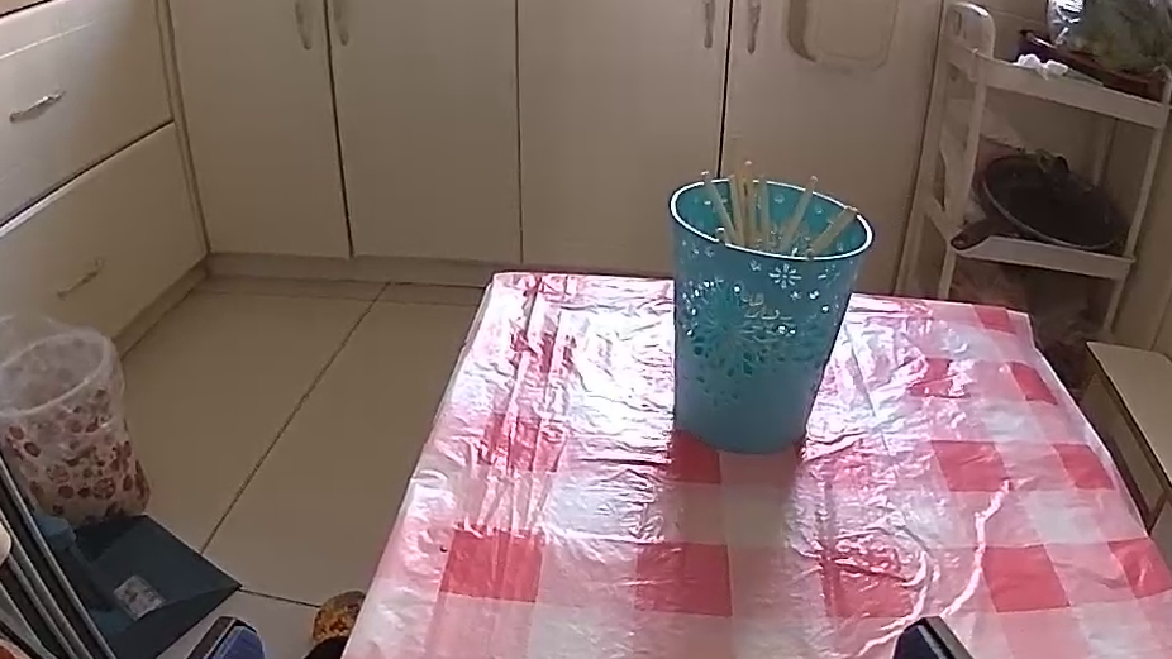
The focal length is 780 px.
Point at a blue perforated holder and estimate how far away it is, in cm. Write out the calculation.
Position in the image: (765, 325)
Edge pixels: (675, 308), (836, 343)
Size in pixels = √((836 - 675)² + (343 - 308)²) = 165 px
True size ≈ 10.9 cm
Depth = focal length × true size / size in pixels = 780 × 10.9 / 165 = 51.5 cm
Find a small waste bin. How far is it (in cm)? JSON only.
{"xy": [56, 426], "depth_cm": 88.2}
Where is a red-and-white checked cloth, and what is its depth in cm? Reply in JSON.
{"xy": [784, 610], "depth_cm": 42.5}
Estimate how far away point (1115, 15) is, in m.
0.82
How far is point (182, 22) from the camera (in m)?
1.31
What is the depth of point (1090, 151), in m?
1.16
